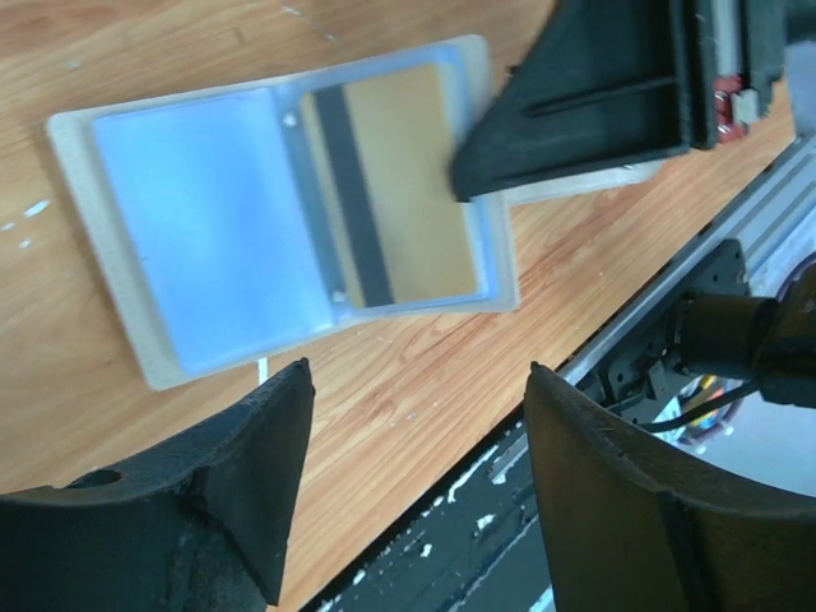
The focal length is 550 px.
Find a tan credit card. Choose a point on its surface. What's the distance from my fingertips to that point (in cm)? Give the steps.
Where the fingertips would meet: at (419, 376), depth ≈ 14.9 cm
Tan credit card: at (379, 130), depth ≈ 20.5 cm
Forward = object depth - fingertip depth = 20.5 - 14.9 = 5.6 cm
Right of the fingertips ≈ -1.5 cm
Down from the fingertips ≈ -8.5 cm
Distance = √(forward² + right² + down²) = √(5.6² + (-1.5)² + (-8.5)²) = 10.3 cm
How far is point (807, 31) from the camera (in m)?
0.17
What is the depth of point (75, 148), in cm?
19.5
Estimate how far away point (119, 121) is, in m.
0.19
